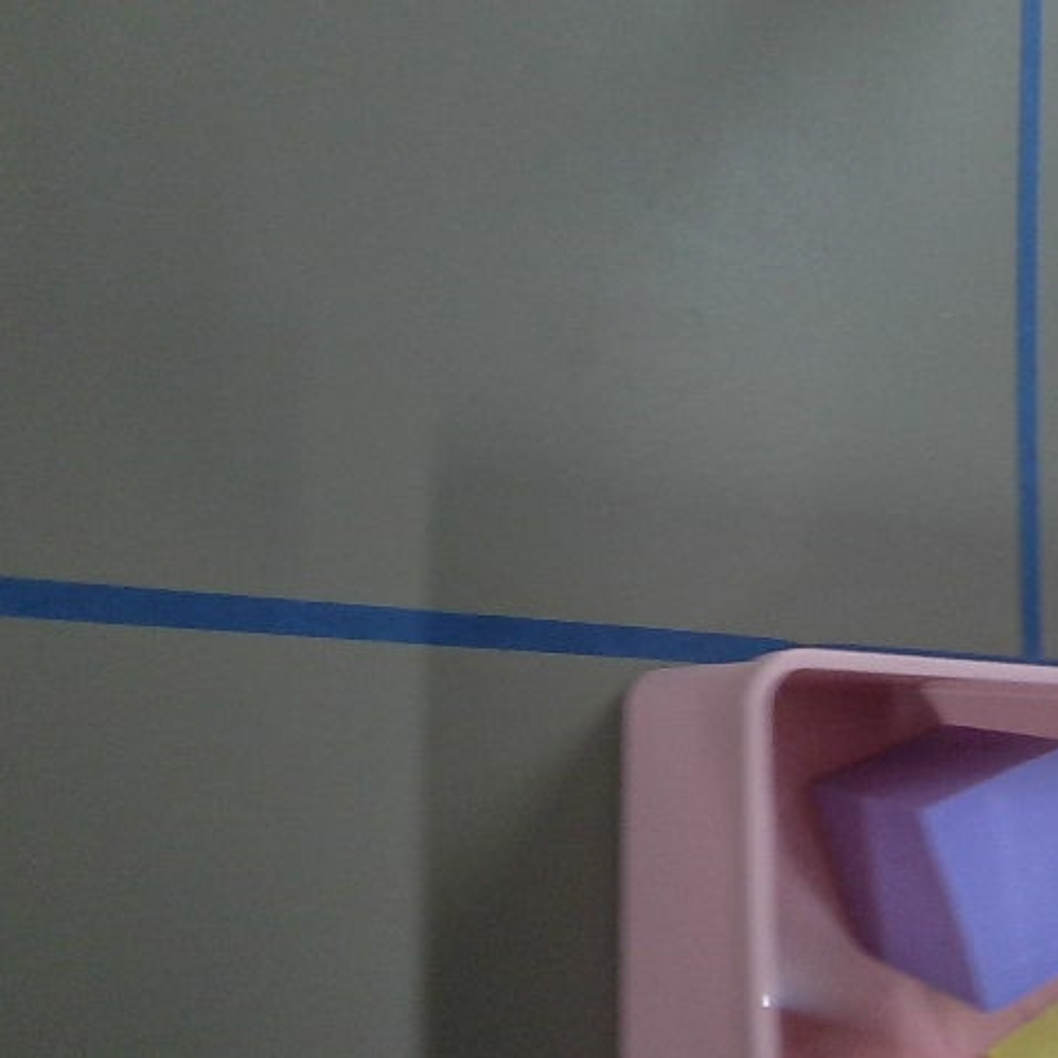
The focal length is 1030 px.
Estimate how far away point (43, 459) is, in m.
0.263
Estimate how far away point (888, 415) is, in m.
0.360
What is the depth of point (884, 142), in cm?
36.5
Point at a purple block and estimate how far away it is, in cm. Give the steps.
Location: (968, 839)
Edge pixels: (930, 731), (1019, 1000)
Size in the image = sqrt((1019 - 930)^2 + (1000 - 731)^2) = 283 px
True size: about 8.5 cm
Depth = focal length * true size / size in the image = 1030 * 8.5 / 283 = 30.9 cm
